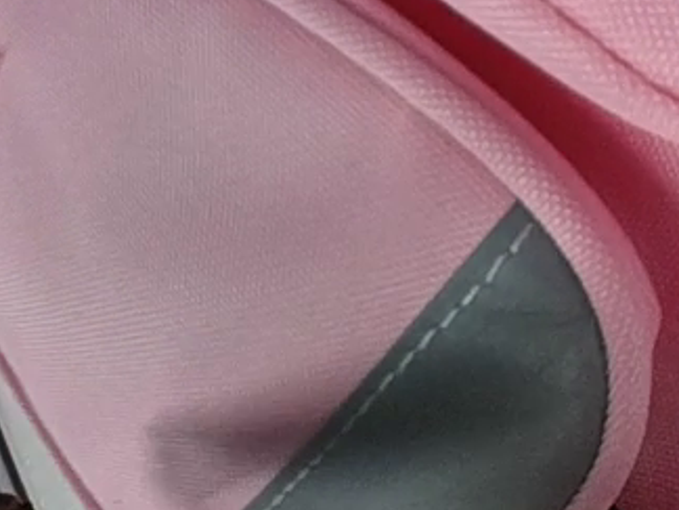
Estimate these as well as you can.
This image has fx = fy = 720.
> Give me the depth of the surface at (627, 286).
74 millimeters
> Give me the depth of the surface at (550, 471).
78 millimeters
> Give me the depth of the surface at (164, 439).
109 millimeters
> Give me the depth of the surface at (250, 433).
99 millimeters
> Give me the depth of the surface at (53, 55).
100 millimeters
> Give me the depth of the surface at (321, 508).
95 millimeters
